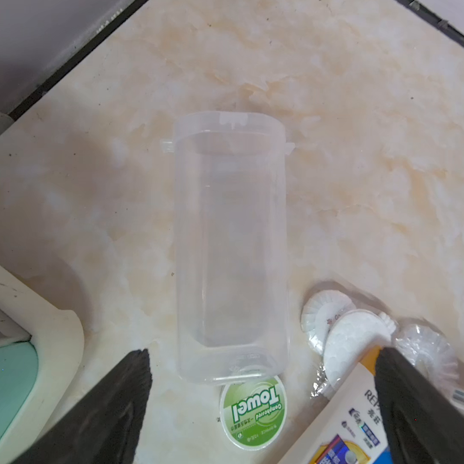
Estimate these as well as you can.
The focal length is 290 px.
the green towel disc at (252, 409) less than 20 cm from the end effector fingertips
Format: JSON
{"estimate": true}
